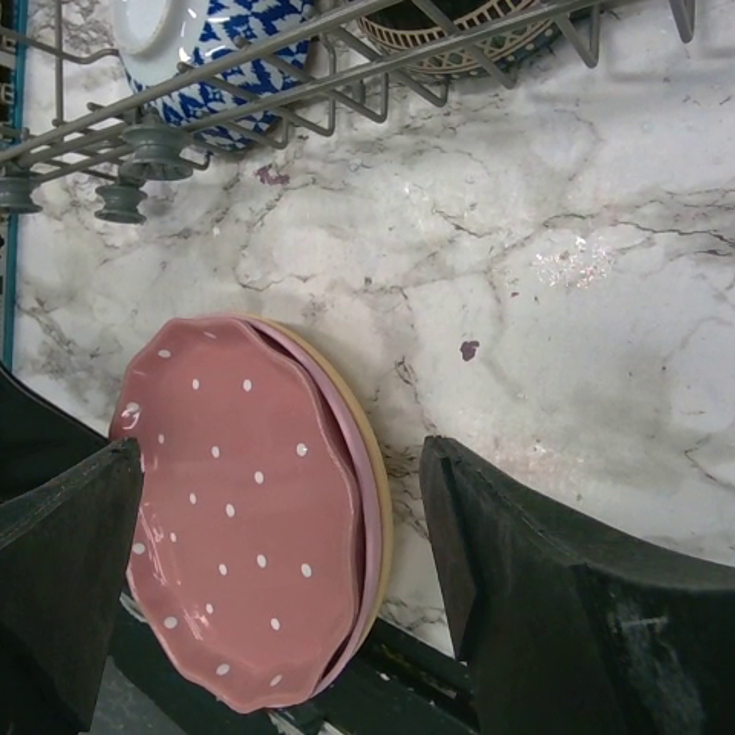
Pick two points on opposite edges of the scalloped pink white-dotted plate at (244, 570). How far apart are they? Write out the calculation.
Actual size: about 19.0 cm
Edge pixels: (218, 317), (263, 706)
Size in the image = sqrt((263 - 218)^2 + (706 - 317)^2) = 392 px
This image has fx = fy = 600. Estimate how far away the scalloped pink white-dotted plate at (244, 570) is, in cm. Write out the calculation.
Depth = focal length * actual size / size in the image = 600 * 19.0 / 392 = 29.1 cm
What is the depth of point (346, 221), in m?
0.295
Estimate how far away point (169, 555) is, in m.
0.353
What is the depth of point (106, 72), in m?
0.413
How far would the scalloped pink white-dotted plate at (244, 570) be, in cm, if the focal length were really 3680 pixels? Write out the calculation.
Depth = focal length * actual size / size in the image = 3680 * 19.0 / 392 = 178.4 cm
